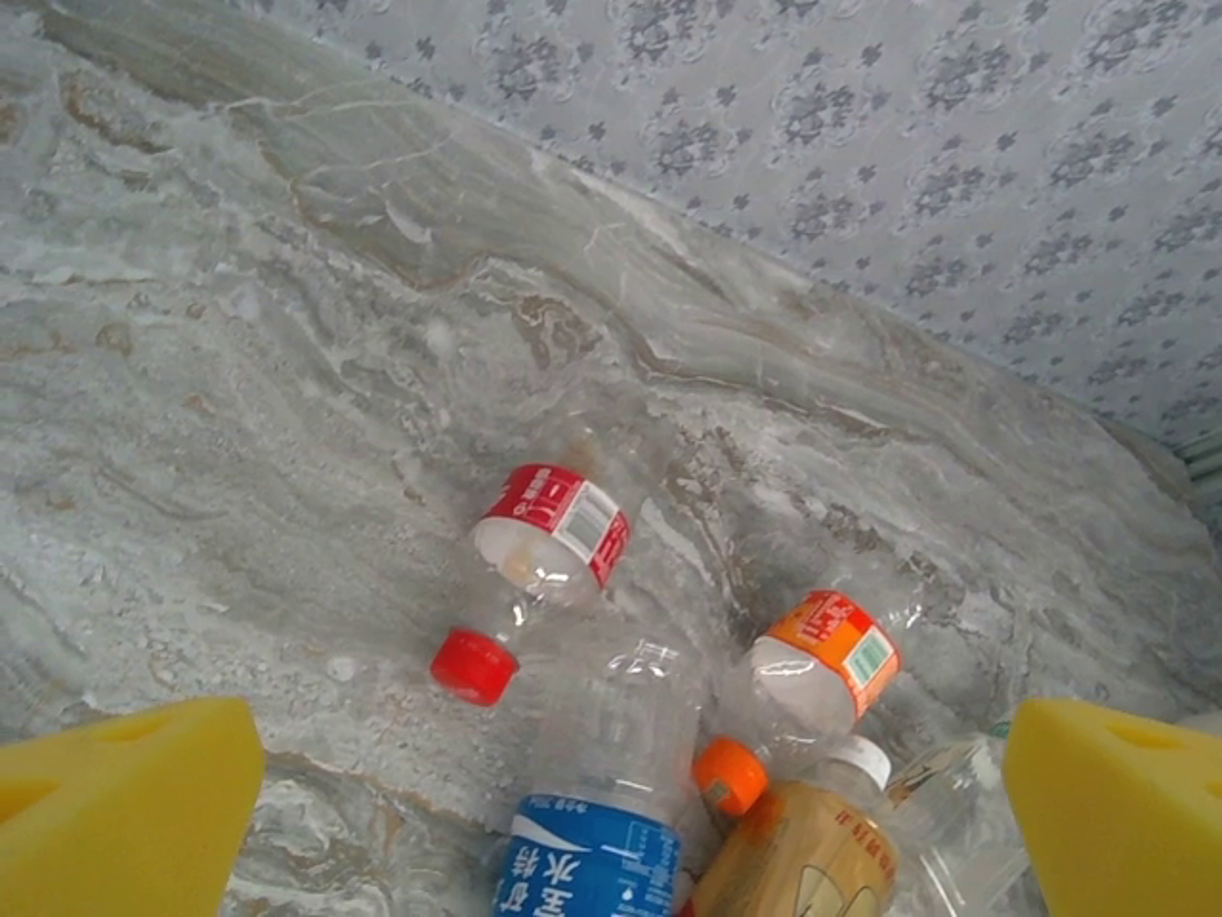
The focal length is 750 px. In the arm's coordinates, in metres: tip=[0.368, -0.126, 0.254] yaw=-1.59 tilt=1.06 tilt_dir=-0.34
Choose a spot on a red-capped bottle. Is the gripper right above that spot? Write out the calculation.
Red-capped bottle: at (545, 554)
Spot straight below the gripper: (320, 838)
Gap right in the image ≈ 0.058 m
Gap up in the image ≈ 0.101 m
Image right, in the arm's axes = (cos(yaw), sin(yaw)) = (cos(-1.59), sin(-1.59)) = (-0.019, -1.000)
Image up, in the arm's axes = (-sin(yaw), cos(yaw)) = (1.000, -0.019)
Move = gap right · image right + gap up · image up = 0.058 · (-0.019, -1.000) + 0.101 · (1.000, -0.019) = (0.100, -0.060) m
New position = tip + move = (0.368, -0.126) + (0.100, -0.060) = (0.468, -0.186) m
Distance to move = √(0.100² + (-0.060)²) = 0.117 m
Lined up (within 0.02 m)? 0.117 ≥ 0.02, so no
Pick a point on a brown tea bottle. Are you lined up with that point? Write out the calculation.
Brown tea bottle: at (812, 860)
Spot straight below the gripper: (320, 838)
Gap right in the image ≈ 0.180 m
Gap up in the image ≈ -0.006 m
Image right, in the arm's axes = (cos(yaw), sin(yaw)) = (cos(-1.59), sin(-1.59)) = (-0.019, -1.000)
Image up, in the arm's axes = (-sin(yaw), cos(yaw)) = (1.000, -0.019)
Move = gap right · image right + gap up · image up = 0.180 · (-0.019, -1.000) + (-0.006) · (1.000, -0.019) = (-0.009, -0.180) m
New position = tip + move = (0.368, -0.126) + (-0.009, -0.180) = (0.359, -0.306) m
Distance to move = √((-0.009)² + (-0.180)²) = 0.180 m
Lined up (within 0.02 m)? 0.180 ≥ 0.02, so no
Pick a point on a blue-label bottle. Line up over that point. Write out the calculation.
Blue-label bottle: at (581, 851)
Spot straight below the gripper: (320, 838)
Gap right in the image ≈ 0.078 m
Gap up in the image ≈ -0.005 m
Image right, in the arm's axes = (cos(yaw), sin(yaw)) = (cos(-1.59), sin(-1.59)) = (-0.019, -1.000)
Image up, in the arm's axes = (-sin(yaw), cos(yaw)) = (1.000, -0.019)
Move = gap right · image right + gap up · image up = 0.078 · (-0.019, -1.000) + (-0.005) · (1.000, -0.019) = (-0.006, -0.078) m
New position = tip + move = (0.368, -0.126) + (-0.006, -0.078) = (0.362, -0.204) m
Distance to move = √((-0.006)² + (-0.078)²) = 0.078 m
Lined up to begin with (within 0.02 m)? 0.078 ≥ 0.02, so no
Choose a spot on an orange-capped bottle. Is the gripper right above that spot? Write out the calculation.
Orange-capped bottle: at (823, 660)
Spot straight below the gripper: (320, 838)
Gap right in the image ≈ 0.203 m
Gap up in the image ≈ 0.078 m
Image right, in the arm's axes = (cos(yaw), sin(yaw)) = (cos(-1.59), sin(-1.59)) = (-0.019, -1.000)
Image up, in the arm's axes = (-sin(yaw), cos(yaw)) = (1.000, -0.019)
Move = gap right · image right + gap up · image up = 0.203 · (-0.019, -1.000) + 0.078 · (1.000, -0.019) = (0.074, -0.204) m
New position = tip + move = (0.368, -0.126) + (0.074, -0.204) = (0.442, -0.330) m
Distance to move = √(0.074² + (-0.204)²) = 0.217 m
Lined up (within 0.02 m)? 0.217 ≥ 0.02, so no
